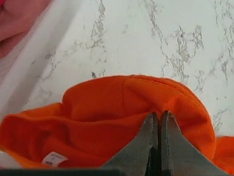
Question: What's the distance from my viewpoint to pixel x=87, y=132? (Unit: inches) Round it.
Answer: 7

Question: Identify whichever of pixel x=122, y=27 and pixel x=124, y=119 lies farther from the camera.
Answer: pixel x=122, y=27

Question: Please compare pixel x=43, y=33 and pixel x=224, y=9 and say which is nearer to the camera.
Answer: pixel x=43, y=33

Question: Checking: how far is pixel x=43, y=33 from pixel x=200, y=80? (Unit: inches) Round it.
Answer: 12

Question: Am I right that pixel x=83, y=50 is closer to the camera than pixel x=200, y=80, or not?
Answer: yes

